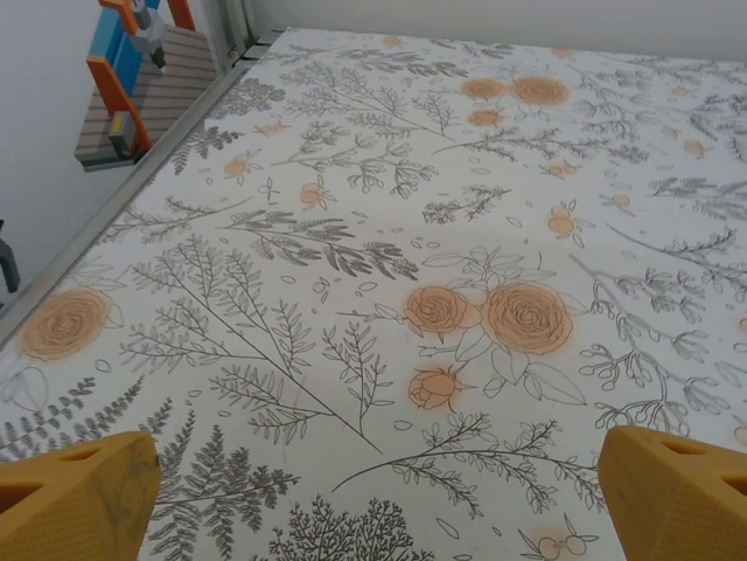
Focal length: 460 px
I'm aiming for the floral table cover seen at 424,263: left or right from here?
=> right
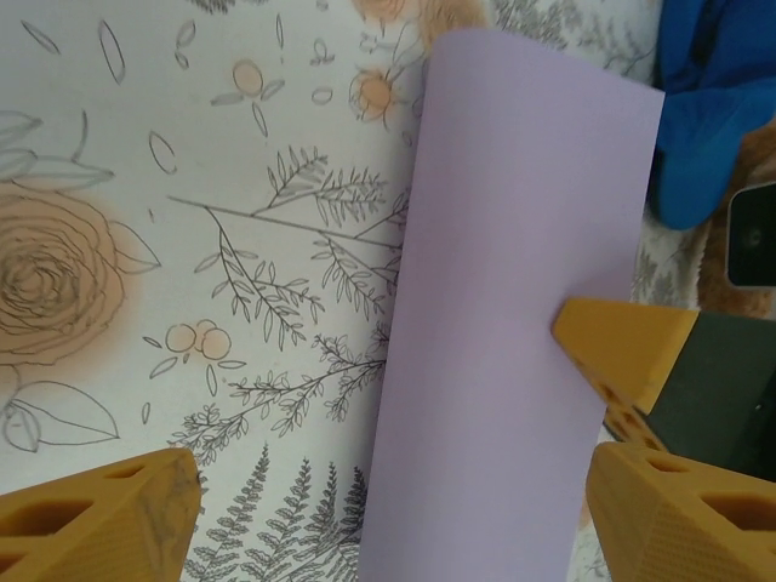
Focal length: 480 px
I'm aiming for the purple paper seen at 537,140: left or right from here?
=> right
